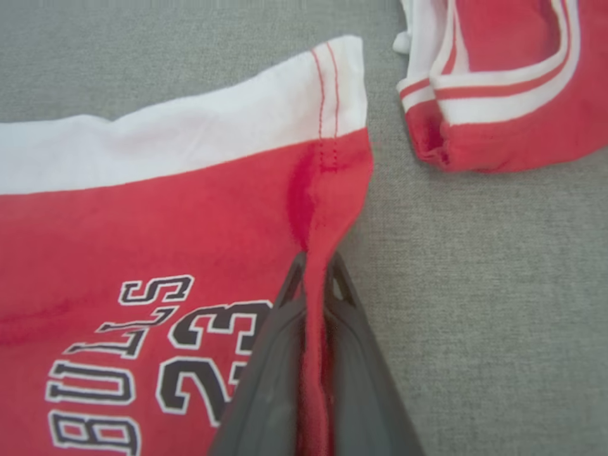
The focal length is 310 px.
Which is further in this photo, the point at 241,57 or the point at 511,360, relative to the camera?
the point at 241,57

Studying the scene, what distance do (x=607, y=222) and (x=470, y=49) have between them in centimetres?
9.1

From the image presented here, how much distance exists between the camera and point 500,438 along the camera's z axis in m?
0.094

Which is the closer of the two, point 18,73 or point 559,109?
point 559,109

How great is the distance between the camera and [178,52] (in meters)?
0.188

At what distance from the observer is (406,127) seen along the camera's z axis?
5.71 inches

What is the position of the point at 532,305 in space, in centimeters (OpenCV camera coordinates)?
(8.6, 2.9, 10.8)

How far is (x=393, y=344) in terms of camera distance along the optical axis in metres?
0.109

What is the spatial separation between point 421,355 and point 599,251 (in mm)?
84

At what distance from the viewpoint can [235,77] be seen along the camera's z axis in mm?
172

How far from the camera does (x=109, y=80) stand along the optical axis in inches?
7.23

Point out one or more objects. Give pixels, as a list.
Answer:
- garment (113, 240)
- dark lettering (171, 389)

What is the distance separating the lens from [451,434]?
9.6 cm

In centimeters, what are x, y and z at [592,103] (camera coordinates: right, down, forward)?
(11.3, -4.9, 11.5)

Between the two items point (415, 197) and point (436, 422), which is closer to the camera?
point (436, 422)

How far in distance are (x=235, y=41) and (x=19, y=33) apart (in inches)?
6.06

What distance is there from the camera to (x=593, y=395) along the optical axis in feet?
0.310

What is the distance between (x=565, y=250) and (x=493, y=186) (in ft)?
0.124
